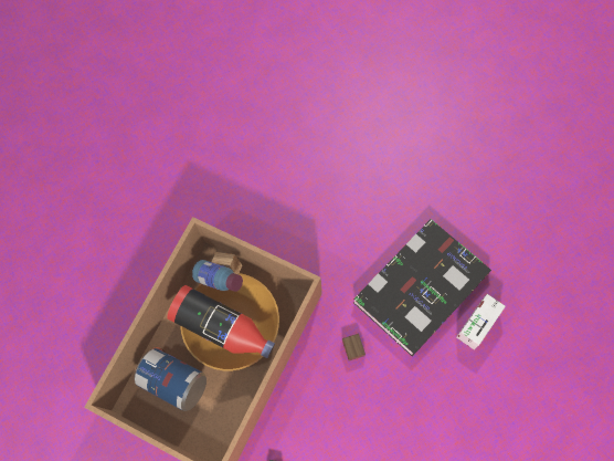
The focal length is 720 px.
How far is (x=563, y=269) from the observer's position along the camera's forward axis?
4.491 feet

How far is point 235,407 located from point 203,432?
0.240ft

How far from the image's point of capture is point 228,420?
1298 mm

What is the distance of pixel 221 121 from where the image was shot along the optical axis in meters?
1.497

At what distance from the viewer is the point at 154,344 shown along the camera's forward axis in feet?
4.423

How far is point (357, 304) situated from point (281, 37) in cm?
61.0

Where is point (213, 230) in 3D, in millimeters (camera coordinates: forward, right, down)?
(1293, -169, 0)

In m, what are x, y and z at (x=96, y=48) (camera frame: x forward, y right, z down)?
(1.566, -0.459, -0.397)

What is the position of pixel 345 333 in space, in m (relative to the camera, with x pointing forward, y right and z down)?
(1.345, 0.072, 0.193)

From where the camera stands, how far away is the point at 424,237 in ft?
4.486

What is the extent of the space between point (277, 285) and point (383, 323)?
0.708 ft

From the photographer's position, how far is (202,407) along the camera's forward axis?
1307 millimetres

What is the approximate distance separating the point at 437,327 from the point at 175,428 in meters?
0.514

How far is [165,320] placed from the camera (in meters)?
1.363

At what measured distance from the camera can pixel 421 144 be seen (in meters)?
1.463

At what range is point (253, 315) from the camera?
1354 millimetres
